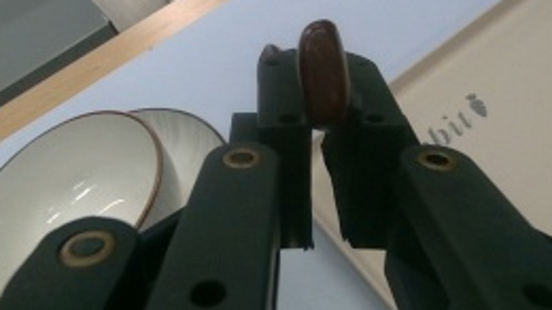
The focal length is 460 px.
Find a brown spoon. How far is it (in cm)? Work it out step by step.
Location: (321, 73)
Edge pixels: (318, 22), (329, 128)
Apparent size = √((329 − 318)² + (128 − 22)²) = 107 px
Physical size ≈ 2.2 cm
Distance from the camera = focal length × physical size / apparent size = 460 × 2.2 / 107 = 9.5 cm
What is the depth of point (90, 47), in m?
1.88
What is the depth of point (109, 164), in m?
0.28
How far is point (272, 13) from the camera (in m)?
0.43
